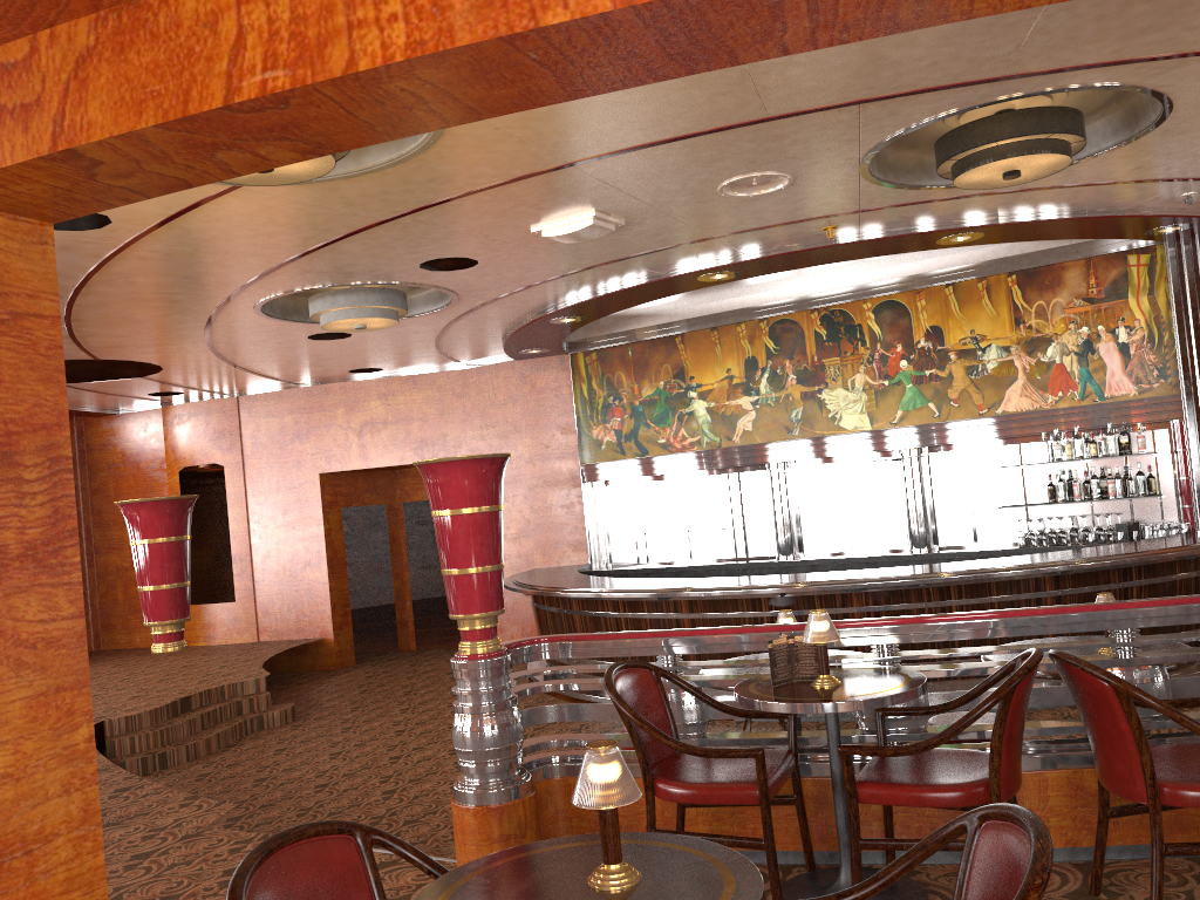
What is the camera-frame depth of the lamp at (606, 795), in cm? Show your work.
Edges: (606, 740), (606, 894)
Actual size across the view ~ 28.3 cm
Size in the image = 894 - 740 = 154 px
Focal length ~ 1040 px
Distance = focal length * actual size / size in the image = 1040 * 28.3 / 154 = 191.1 cm
